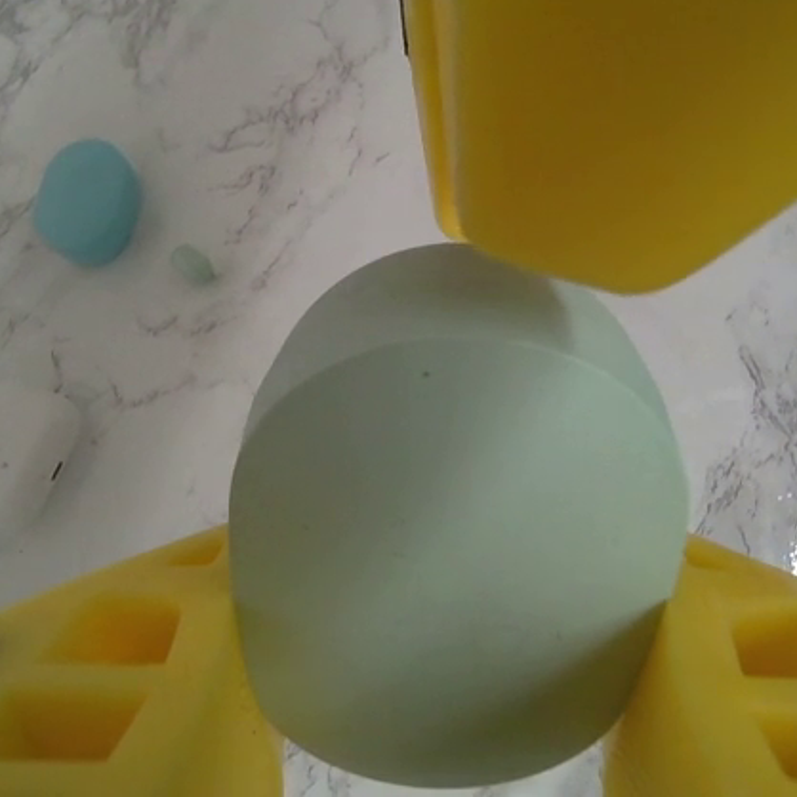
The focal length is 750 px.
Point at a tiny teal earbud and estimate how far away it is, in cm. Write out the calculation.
Pixel: (191, 264)
Edge pixels: (174, 251), (212, 281)
Span in pixels = sqrt((212 - 174)^2 + (281 - 251)^2) = 48 px
Actual span: about 2.1 cm
Distance from the camera = focal length * actual span / span in pixels = 750 * 2.1 / 48 = 32.8 cm
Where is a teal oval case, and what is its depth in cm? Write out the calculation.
Pixel: (86, 199)
Edge pixels: (67, 256), (111, 145)
Span in pixels = sqrt((111 - 67)^2 + (256 - 145)^2) = 119 px
Actual span: about 5.8 cm
Distance from the camera = focal length * actual span / span in pixels = 750 * 5.8 / 119 = 36.6 cm
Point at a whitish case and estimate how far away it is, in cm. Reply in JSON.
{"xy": [8, 449], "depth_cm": 30.5}
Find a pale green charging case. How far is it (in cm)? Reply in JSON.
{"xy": [452, 531], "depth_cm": 6.1}
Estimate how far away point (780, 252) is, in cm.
34.2
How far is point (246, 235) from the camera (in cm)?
36.0
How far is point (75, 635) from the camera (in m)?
0.06
